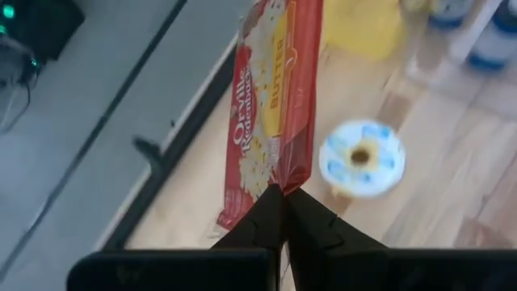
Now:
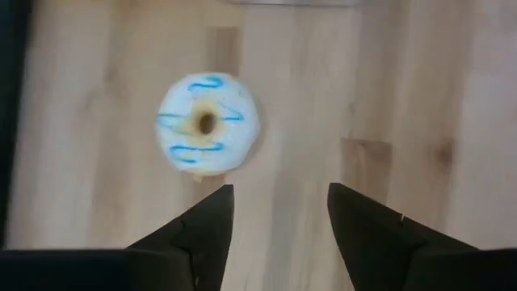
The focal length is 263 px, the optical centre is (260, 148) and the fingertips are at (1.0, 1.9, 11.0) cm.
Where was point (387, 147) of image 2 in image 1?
[507, 244]
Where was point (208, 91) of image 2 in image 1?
[376, 136]
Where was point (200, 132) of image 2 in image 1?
[354, 161]
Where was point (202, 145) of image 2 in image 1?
[352, 171]
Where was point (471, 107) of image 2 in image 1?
out of view
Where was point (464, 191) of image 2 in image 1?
out of view
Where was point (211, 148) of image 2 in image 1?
[358, 177]
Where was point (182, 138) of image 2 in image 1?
[339, 160]
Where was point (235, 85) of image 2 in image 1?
[396, 141]
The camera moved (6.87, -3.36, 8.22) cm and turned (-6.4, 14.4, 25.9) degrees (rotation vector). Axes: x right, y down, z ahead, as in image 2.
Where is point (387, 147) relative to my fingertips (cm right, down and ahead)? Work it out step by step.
Match in image 1: (507, 244)
Lens distortion: small
Without the rotation = (507, 244) rotated by (6.4, -14.4, -25.9) degrees = (411, 117)
Parallax in y = 117 - 147 = -30 px
Pixels from centre = 117 - 148 = -31 px
Depth = (focal length * move down - pixels from centre * move ahead) / parallax = (263 * (-3.36) - (-31) * 8.22) / (-30) = (-883.68 - (-254.82)) / (-30) = -628.86 / (-30) = 21.0 cm
Right of the camera ≈ 10.3 cm
Down from the camera ≈ 0.0 cm
Offset = (right, down, depth) - fingertips = (10.3, 0.0, 21.0) - (1.0, 1.9, 11.0) = (9.3, -1.9, 10.0) cm
If I closed now, would that point be between the fingertips? no
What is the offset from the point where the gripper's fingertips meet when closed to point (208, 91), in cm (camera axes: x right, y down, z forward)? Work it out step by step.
Match in image 1: (376, 136)
Lens distortion: small
Without the rotation = (376, 136) rotated by (6.4, -14.4, -25.9) degrees = (285, 76)
Parallax in x = 285 - 208 = 77 px
Pixels from centre = 285 - 260 = 25 px
Depth = (focal length * move right - pixels from centre * move ahead) / parallax = (263 * 6.87 - 25 * 8.22) / 77 = (1806.81 - 205.5) / 77 = 1601.31 / 77 = 20.8 cm
Right of the camera = (x - centre x) * depth / focal length = (208 - 260) * 20.8 / 263 = -4.1 cm
Down from the camera = (y - centre y) * depth / focal length = (91 - 148) * 20.8 / 263 = -4.5 cm
Offset = (right, down, depth) - fingertips = (-4.1, -4.5, 20.8) - (1.0, 1.9, 11.0) = (-5.1, -6.4, 9.8) cm
If I closed now, would that point be between the fingertips? no
